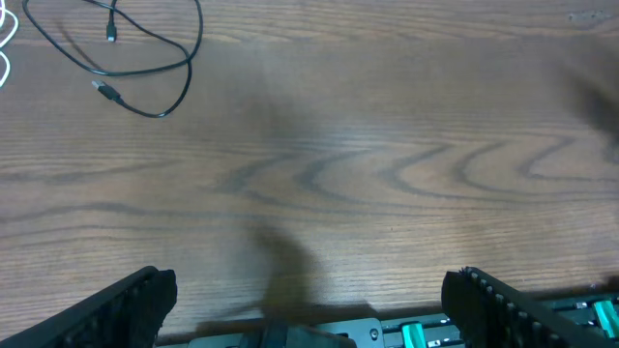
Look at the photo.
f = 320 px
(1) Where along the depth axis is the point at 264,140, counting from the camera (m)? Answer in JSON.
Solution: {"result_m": 0.415}
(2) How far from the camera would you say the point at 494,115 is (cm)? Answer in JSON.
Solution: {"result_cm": 45.6}
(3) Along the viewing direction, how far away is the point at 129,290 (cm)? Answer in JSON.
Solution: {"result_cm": 7.8}
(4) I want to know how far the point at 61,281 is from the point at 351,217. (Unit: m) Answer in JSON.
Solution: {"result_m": 0.337}
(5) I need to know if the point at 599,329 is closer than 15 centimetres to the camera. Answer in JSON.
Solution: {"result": false}
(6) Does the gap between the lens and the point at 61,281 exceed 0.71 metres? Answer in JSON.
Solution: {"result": false}
